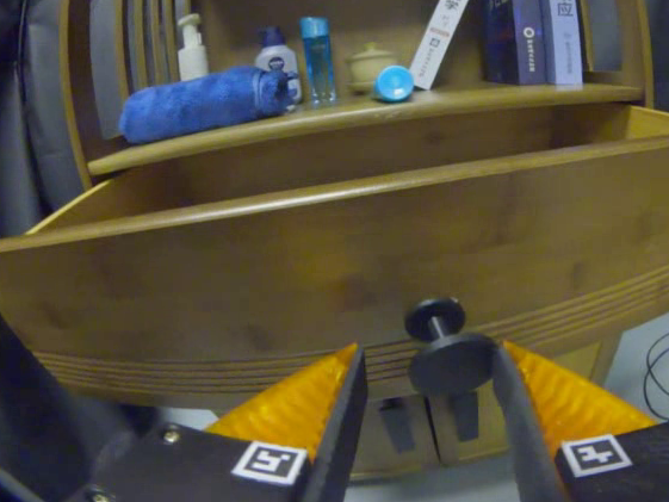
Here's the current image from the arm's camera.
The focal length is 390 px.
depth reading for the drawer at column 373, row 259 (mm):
146
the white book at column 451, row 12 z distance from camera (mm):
373
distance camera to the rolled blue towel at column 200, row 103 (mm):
328
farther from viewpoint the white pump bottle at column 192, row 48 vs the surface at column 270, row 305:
white pump bottle at column 192, row 48
